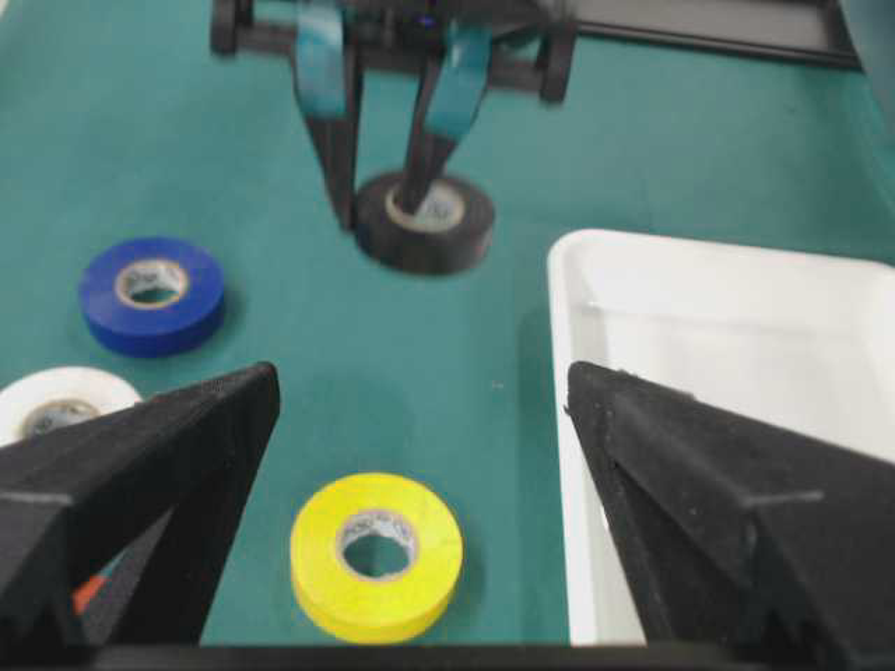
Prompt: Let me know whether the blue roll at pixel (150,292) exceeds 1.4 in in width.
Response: yes

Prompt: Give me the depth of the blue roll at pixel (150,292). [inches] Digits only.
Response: 19.2

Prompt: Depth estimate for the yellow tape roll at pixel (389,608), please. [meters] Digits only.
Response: 0.365

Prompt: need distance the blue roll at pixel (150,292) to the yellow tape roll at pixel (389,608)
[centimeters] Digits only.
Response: 22.8

